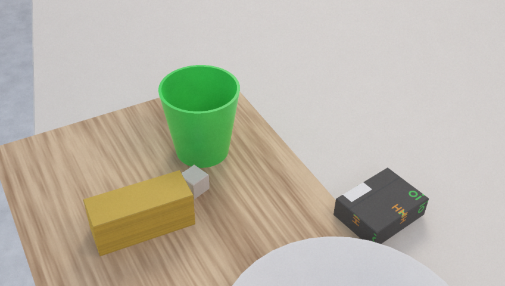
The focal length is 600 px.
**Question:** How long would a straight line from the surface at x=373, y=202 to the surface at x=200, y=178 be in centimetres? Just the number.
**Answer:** 17

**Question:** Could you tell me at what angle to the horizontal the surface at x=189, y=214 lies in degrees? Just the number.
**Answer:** 90

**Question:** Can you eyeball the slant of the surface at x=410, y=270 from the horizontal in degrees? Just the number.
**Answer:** 23

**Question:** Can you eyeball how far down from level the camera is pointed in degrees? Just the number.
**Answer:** 42

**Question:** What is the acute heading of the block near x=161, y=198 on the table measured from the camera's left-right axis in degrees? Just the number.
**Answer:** 25

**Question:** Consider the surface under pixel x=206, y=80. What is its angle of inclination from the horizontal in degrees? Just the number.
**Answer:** 81

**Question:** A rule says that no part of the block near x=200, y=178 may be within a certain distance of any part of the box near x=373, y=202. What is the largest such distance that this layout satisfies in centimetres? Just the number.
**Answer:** 13

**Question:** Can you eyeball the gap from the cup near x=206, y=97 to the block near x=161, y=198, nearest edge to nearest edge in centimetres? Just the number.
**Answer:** 4

